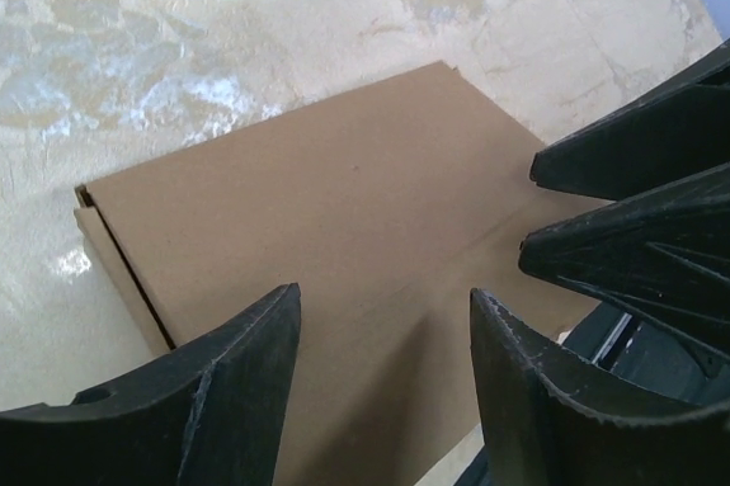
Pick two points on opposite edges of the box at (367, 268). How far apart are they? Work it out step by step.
True span ≈ 13.9 cm
Edges: (263, 123), (476, 420)
Span in pixels = √((476 − 263)² + (420 − 123)²) = 365 px
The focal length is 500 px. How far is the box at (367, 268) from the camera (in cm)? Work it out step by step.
Depth = focal length × true span ÷ span in pixels = 500 × 13.9 ÷ 365 = 19.0 cm
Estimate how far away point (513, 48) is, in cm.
36.3
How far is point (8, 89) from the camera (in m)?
0.199
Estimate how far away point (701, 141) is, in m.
0.165
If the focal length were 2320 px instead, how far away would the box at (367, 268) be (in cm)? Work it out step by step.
Depth = focal length × true span ÷ span in pixels = 2320 × 13.9 ÷ 365 = 88.4 cm
